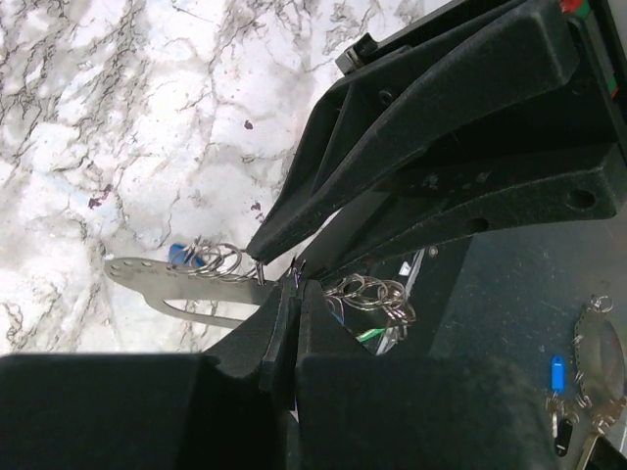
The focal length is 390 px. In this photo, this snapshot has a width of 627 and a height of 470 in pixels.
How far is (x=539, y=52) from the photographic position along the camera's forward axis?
0.090 meters

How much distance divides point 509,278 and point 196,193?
395mm

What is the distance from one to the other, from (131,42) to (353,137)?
0.936 ft

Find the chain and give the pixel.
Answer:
[220,258]

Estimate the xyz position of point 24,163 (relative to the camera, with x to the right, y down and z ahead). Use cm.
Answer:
(-22.7, -5.9, 29.4)

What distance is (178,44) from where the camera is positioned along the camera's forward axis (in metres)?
0.348

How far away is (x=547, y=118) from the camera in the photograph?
11.5 cm

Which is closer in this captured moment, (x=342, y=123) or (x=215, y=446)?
(x=215, y=446)

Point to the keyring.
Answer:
[148,277]

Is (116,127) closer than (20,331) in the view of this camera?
No

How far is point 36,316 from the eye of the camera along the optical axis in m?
0.291

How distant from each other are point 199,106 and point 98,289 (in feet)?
0.597

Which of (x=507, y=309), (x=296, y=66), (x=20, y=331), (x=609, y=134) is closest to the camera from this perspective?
(x=609, y=134)

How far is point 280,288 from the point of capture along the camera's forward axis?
5.10 inches

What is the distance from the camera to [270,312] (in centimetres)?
10.5

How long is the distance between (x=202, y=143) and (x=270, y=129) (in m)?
0.069

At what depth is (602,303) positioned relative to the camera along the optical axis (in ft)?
1.837

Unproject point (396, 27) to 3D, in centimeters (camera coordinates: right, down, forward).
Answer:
(9.4, -25.0, 44.9)

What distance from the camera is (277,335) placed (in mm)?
89
